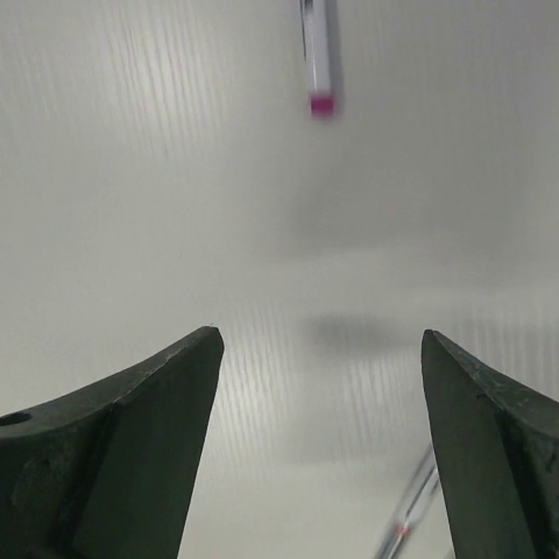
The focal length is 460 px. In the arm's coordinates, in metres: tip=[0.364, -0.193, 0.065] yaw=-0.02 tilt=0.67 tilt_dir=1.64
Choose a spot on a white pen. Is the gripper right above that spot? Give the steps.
White pen: pixel (312, 16)
Where the gripper would land: (352, 301)
Offset right in the picture ≈ -0.014 m
Offset up in the picture ≈ 0.113 m
Picture right, in the arm's axes = (cos(yaw), sin(yaw)) = (cos(-0.02), sin(-0.02)) = (1.000, -0.020)
Picture up, in the arm's axes = (-sin(yaw), cos(yaw)) = (0.020, 1.000)
Move = offset right × picture right + offset up × picture up = -0.014 × (1.000, -0.020) + 0.113 × (0.020, 1.000) = (-0.012, 0.113) m
Goal = tip + move = (0.364, -0.193) + (-0.012, 0.113) = (0.352, -0.080) m
Length of the move = √((-0.012)² + 0.113²) = 0.114 m
Lined up (within 0.02 m)? 0.114 ≥ 0.02, so no
